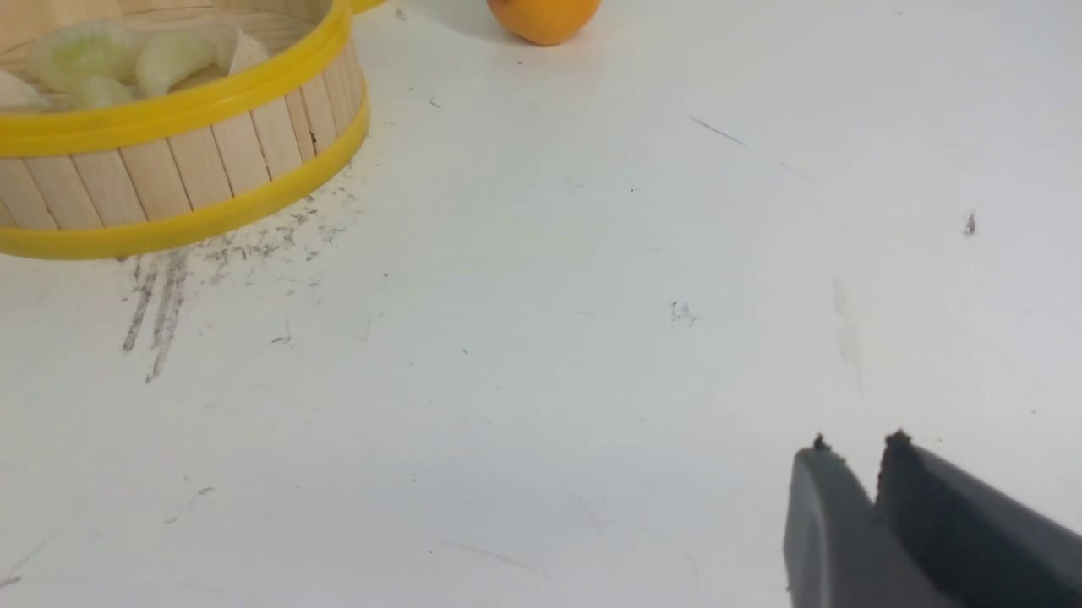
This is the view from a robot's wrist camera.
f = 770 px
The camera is 21.5 centimetres above the table.
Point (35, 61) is 3.8 centimetres above the table.
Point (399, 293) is 0.0 centimetres above the table.
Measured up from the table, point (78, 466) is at 0.0 centimetres.
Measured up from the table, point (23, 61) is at 3.0 centimetres.
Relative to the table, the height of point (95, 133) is 6.0 centimetres.
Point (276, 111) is 4.9 centimetres above the table.
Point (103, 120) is 6.4 centimetres above the table.
